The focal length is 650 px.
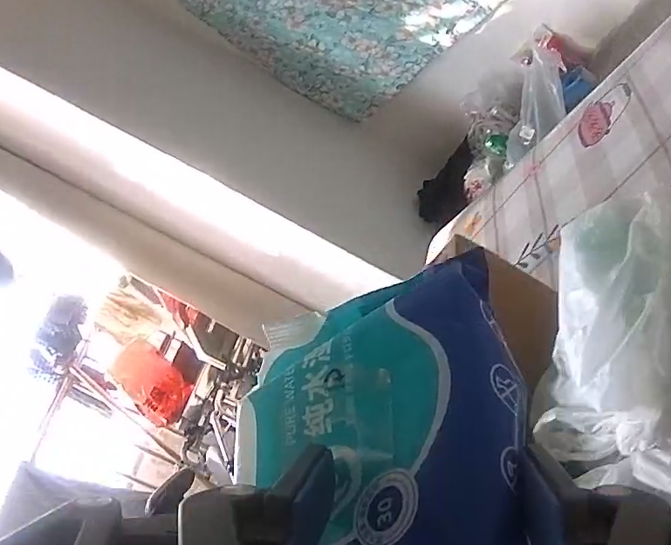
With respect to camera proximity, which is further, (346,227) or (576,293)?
(346,227)

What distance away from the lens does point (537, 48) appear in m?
1.636

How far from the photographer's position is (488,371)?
13.2cm

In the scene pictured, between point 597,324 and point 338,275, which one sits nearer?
point 597,324

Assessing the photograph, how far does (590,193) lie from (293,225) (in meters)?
1.319

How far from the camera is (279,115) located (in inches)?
81.05

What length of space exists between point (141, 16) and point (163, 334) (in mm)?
1216

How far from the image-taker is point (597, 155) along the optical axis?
0.577m

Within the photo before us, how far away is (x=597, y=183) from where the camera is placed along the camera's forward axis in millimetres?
556

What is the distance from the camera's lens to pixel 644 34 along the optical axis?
1.599m

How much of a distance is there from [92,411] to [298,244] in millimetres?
1479

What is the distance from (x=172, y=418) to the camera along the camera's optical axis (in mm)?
2358

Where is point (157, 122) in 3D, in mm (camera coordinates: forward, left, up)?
(1798, 518, 432)

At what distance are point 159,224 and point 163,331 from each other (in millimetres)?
749

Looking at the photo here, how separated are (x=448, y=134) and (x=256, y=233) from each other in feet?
2.495

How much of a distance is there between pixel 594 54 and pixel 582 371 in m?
1.848

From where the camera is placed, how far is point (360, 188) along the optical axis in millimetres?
2037

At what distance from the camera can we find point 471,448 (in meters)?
0.124

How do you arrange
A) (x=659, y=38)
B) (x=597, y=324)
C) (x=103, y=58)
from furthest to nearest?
(x=103, y=58) → (x=659, y=38) → (x=597, y=324)

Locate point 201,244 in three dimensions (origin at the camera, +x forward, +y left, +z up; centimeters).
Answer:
(195.5, 41.0, 8.7)

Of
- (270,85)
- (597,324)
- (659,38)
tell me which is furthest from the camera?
(270,85)

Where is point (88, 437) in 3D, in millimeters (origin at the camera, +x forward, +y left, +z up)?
(2653, 1100, -701)
